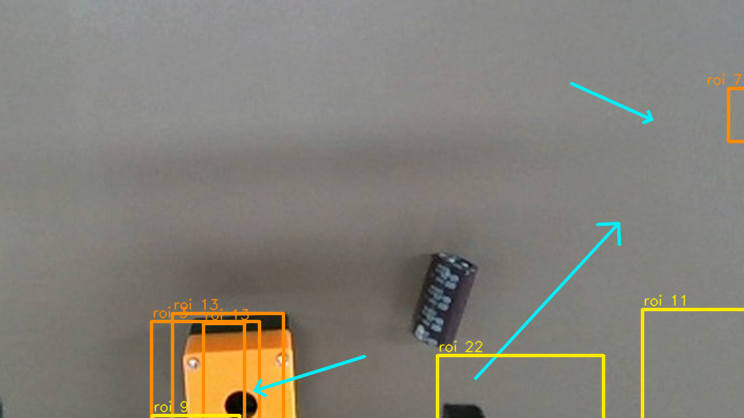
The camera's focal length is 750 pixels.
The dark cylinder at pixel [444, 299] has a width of 1.3 inches.
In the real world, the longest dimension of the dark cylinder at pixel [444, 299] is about 2.7 inches.
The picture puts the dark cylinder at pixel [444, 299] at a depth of 20.6 inches.
